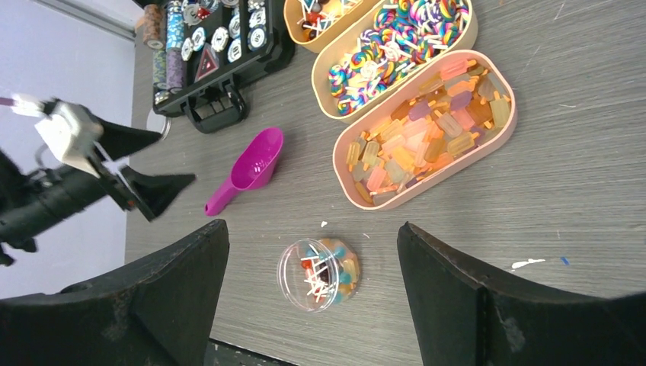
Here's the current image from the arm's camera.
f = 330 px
The side-to-side move that centers the gripper on the jar near (317,274) is 0.1 cm right.
Moving straight along its axis, the tool tip reaches the level of the magenta scoop after 25.8 cm.
The Euclidean distance from the gripper fingertips to the tan tray near (375,117) is 25.8 cm.
The left/right gap between the gripper fingers and the magenta scoop measures 9.7 cm left.
